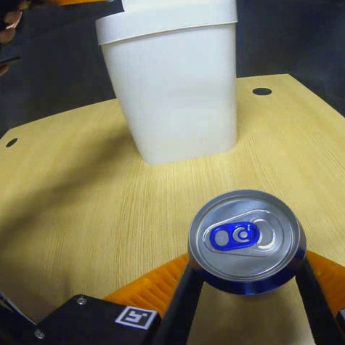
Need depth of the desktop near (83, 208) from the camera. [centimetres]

Roughly 35.8 cm

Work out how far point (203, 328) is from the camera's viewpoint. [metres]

Roughly 0.182 m

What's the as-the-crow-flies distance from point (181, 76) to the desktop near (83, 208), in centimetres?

Roughly 26.9 cm

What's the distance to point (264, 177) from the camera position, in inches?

Roughly 12.5 in

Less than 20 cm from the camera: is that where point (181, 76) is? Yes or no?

No

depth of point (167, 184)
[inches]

Roughly 14.0 in

